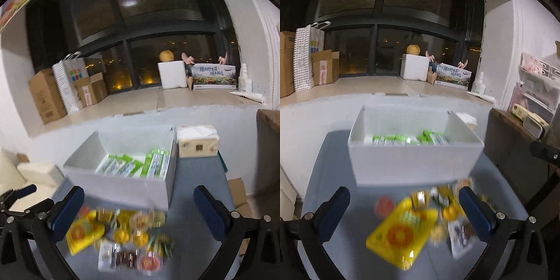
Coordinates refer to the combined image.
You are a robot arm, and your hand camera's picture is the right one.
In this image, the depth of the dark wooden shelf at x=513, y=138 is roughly 102.2 cm.
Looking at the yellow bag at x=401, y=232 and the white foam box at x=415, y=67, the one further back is the white foam box.
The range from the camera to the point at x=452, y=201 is 24.3 cm.
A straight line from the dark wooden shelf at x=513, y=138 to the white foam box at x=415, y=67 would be 103.6 cm long.
